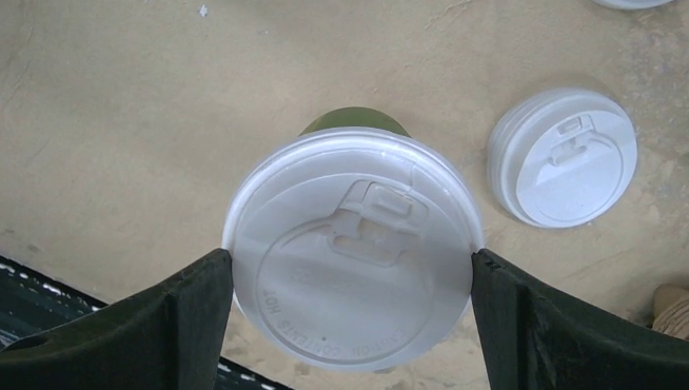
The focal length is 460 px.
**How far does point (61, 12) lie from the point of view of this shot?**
About 27.9 cm from the camera.

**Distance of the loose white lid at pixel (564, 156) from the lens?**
The loose white lid at pixel (564, 156) sits about 27.1 cm away.

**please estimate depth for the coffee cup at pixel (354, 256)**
14.5 cm.

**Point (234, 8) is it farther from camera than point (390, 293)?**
yes

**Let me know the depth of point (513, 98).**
Close to 28.6 cm.

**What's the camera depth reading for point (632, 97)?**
Close to 28.2 cm.

